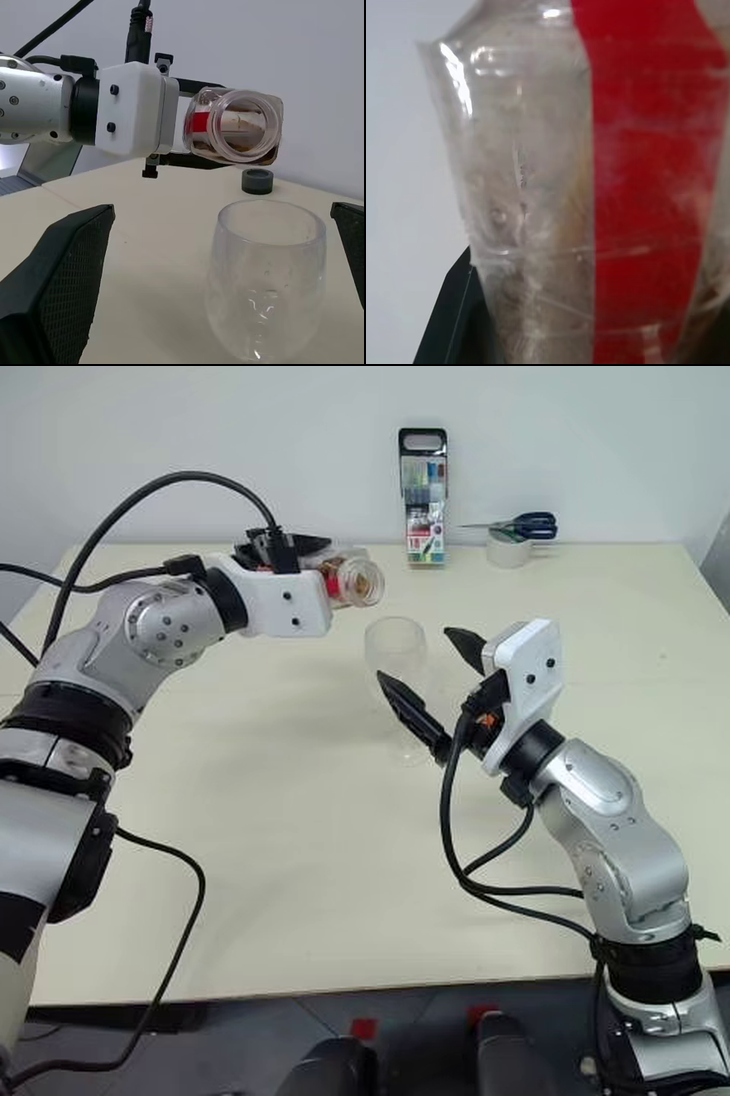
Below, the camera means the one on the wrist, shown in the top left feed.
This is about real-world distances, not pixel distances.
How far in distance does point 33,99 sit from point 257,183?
49.7 centimetres

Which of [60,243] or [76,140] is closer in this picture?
[60,243]

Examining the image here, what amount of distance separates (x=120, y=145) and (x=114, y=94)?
0.029 meters

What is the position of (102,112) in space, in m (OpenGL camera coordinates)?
(-0.048, 0.041, -0.196)

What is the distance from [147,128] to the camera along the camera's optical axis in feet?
0.597

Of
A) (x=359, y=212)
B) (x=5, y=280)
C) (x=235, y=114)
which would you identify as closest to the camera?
(x=5, y=280)

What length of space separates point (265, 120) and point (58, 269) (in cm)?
14.0

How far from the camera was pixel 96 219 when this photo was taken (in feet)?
0.281

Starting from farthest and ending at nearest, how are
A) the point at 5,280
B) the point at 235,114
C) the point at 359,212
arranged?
the point at 235,114 > the point at 359,212 > the point at 5,280

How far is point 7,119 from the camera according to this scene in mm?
214

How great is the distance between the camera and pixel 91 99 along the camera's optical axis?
0.214 m

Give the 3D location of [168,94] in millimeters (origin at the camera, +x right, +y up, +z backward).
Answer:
(-8, 51, -190)

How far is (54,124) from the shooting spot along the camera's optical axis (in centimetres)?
21.6

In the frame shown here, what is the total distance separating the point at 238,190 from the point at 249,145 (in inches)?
19.91

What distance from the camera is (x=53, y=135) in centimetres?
22.6

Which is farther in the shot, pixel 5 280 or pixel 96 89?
pixel 96 89

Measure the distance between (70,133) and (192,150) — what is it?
0.295 ft

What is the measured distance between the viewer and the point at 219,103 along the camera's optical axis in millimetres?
173

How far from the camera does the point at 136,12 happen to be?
0.203m

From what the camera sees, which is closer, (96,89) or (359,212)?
(359,212)

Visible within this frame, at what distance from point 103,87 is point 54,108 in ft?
0.134

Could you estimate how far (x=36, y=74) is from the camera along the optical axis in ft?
0.704

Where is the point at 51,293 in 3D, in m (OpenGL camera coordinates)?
(-0.025, -0.021, -0.062)
